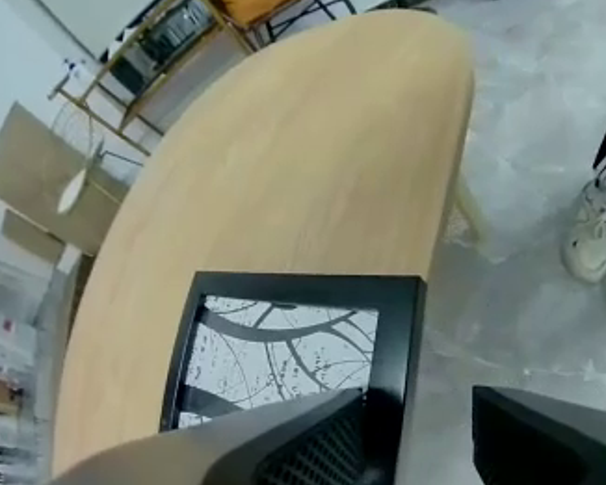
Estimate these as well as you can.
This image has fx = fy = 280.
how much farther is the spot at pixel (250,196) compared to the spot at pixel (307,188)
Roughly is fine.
4 cm
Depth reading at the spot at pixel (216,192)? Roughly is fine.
26 cm
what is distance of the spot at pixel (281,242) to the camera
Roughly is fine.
18 cm
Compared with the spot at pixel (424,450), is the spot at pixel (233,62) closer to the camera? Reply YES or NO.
NO
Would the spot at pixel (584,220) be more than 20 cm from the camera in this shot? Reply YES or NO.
YES
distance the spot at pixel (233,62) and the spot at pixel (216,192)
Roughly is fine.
152 cm
